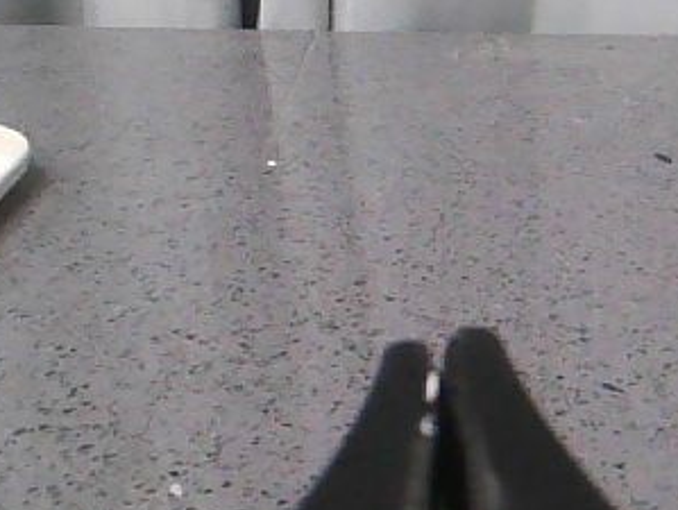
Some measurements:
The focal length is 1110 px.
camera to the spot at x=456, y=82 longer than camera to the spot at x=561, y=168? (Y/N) Y
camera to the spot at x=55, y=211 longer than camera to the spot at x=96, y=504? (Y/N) Y
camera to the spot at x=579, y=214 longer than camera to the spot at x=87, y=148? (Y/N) N
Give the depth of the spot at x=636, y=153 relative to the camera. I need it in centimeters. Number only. 46.9
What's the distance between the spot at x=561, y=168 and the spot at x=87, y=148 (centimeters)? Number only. 19.9
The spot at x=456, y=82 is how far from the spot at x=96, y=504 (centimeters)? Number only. 33.4
